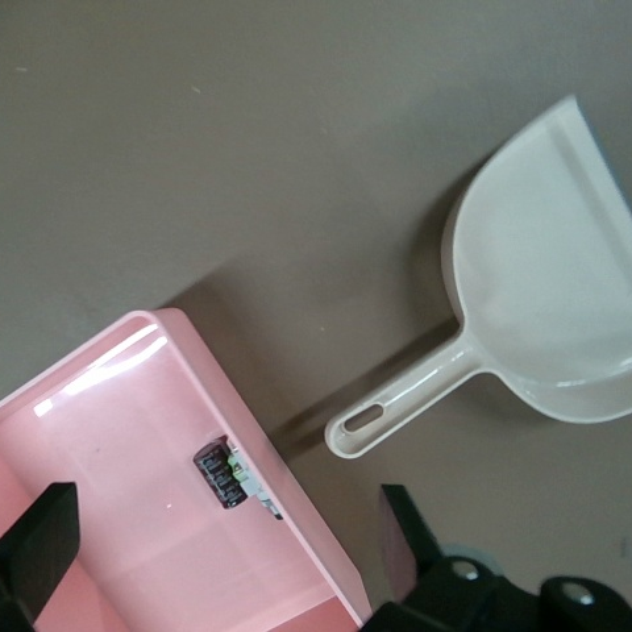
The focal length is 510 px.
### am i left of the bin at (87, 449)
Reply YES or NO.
NO

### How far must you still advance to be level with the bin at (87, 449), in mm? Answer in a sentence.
Along where the gripper points, the separation between its tips and the bin at (87, 449) is 286 mm.

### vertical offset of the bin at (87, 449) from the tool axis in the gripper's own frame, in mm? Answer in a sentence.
The up/down move of the end effector in its own frame that lines it up with the bin at (87, 449) is 78 mm down.

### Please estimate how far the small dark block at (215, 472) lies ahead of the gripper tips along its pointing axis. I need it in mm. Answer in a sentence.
Moving straight along its axis, the tool tip reaches the level of the small dark block at (215, 472) after 263 mm.

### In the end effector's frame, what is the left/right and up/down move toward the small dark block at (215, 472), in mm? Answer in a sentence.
In the gripper's frame, pointing the fingers straight at the small dark block at (215, 472) calls for a shift of 29 mm to the left and 89 mm down.

